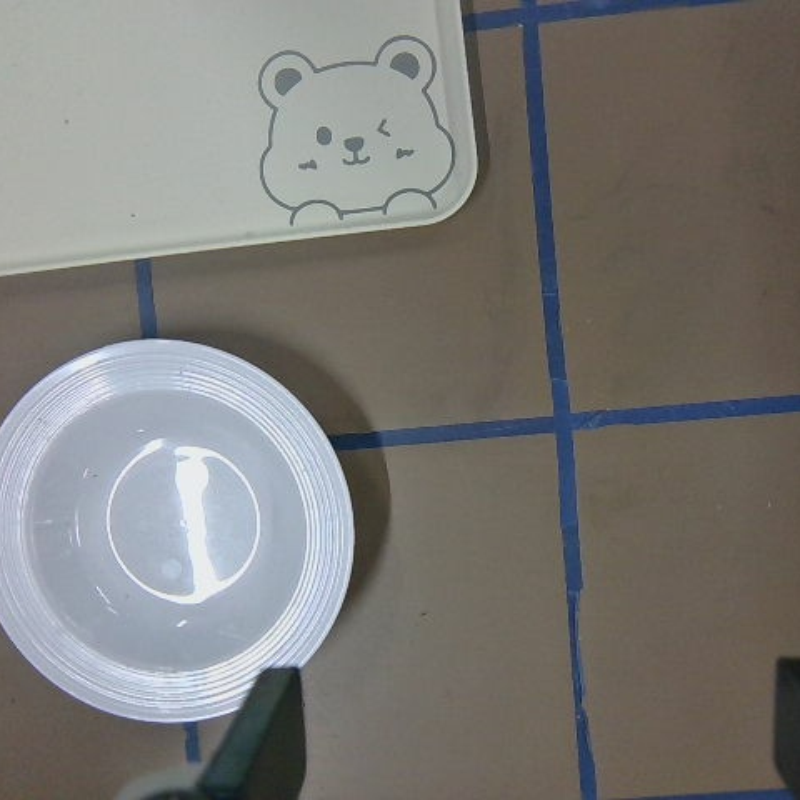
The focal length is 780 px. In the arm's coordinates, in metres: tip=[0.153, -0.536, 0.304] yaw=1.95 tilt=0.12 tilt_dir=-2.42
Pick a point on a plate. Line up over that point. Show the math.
Plate: pixel (160, 530)
Where the gripper would land: (521, 497)
Gap right in the picture ≈ -0.223 m
Gap up in the picture ≈ -0.016 m
Picture right, in the arm's axes = (cos(yaw), sin(yaw)) = (cos(1.95), sin(1.95)) = (-0.370, 0.929)
Picture up, in the arm's axes = (-sin(yaw), cos(yaw)) = (-0.929, -0.370)
Move = gap right × picture right + gap up × picture up = -0.223 × (-0.370, 0.929) + (-0.016) × (-0.929, -0.370) = (0.097, -0.201) m
New position = tip + move = (0.153, -0.536) + (0.097, -0.201) = (0.250, -0.737) m
Distance to move = √(0.097² + (-0.201)²) = 0.223 m
Lined up to begin with (within 0.02 m)? 0.223 ≥ 0.02, so no
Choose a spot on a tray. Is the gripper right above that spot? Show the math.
Tray: pixel (105, 135)
Where the gripper would land: (521, 497)
Gap right in the picture ≈ -0.243 m
Gap up in the picture ≈ 0.224 m
Picture right, in the arm's axes = (cos(yaw), sin(yaw)) = (cos(1.95), sin(1.95)) = (-0.370, 0.929)
Picture up, in the arm's axes = (-sin(yaw), cos(yaw)) = (-0.929, -0.370)
Move = gap right × picture right + gap up × picture up = -0.243 × (-0.370, 0.929) + 0.224 × (-0.929, -0.370) = (-0.118, -0.309) m
New position = tip + move = (0.153, -0.536) + (-0.118, -0.309) = (0.035, -0.845) m
Distance to move = √((-0.118)² + (-0.309)²) = 0.331 m
Lined up (within 0.02 m)? 0.331 ≥ 0.02, so no
